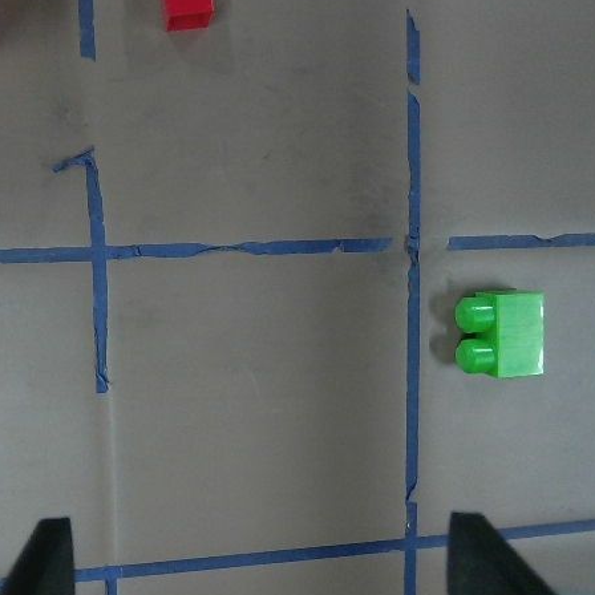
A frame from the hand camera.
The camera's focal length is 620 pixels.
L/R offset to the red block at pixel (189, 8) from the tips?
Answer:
1.1 inches left
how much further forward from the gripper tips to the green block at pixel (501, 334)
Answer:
about 11.7 inches
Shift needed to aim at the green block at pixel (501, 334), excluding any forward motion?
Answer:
7.9 inches right and 0.2 inches up
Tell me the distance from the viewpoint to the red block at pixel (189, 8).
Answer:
about 15.8 inches
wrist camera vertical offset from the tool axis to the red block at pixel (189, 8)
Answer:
8.8 inches up
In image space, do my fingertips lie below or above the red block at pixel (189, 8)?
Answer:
below
